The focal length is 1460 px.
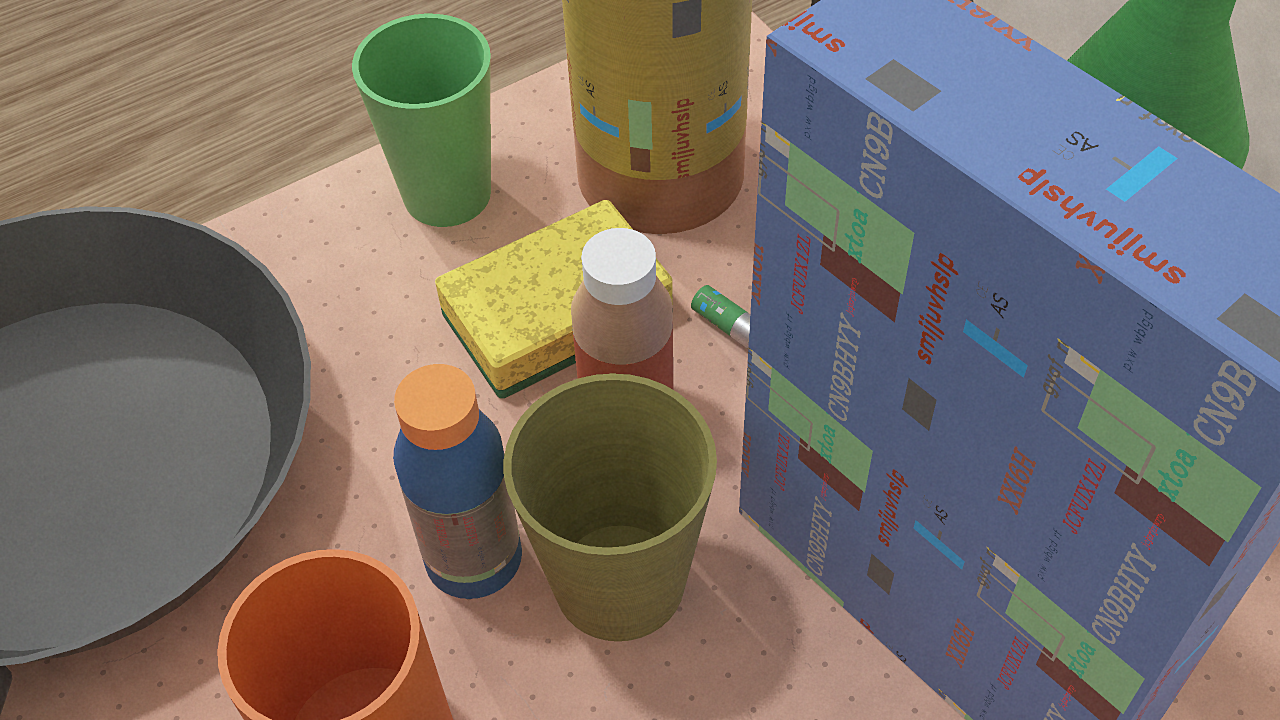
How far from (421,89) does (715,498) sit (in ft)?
0.851

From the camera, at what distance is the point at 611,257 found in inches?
23.28

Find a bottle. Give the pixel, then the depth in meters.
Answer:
(455, 483), 0.555 meters

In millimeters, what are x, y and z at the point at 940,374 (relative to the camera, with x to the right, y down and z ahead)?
(94, 5, 457)

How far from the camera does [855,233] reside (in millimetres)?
449

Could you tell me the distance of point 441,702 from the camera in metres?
0.555

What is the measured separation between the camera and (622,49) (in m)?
0.649

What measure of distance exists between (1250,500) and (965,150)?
4.63 inches

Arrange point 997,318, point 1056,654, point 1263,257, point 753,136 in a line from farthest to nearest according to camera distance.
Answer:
1. point 753,136
2. point 1056,654
3. point 997,318
4. point 1263,257

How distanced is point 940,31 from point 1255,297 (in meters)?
0.120

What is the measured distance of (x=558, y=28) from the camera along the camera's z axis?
85.56 inches

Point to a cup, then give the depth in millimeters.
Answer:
[612,494], 625 millimeters

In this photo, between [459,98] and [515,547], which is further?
[459,98]

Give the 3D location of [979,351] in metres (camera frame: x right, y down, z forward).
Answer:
(0.101, -0.003, 0.434)

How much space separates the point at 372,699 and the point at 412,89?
30.8cm

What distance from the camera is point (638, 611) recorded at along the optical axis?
58.4 centimetres

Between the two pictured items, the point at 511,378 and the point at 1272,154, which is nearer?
the point at 511,378

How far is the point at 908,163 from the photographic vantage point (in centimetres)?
40.8

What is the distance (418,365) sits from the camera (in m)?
0.700
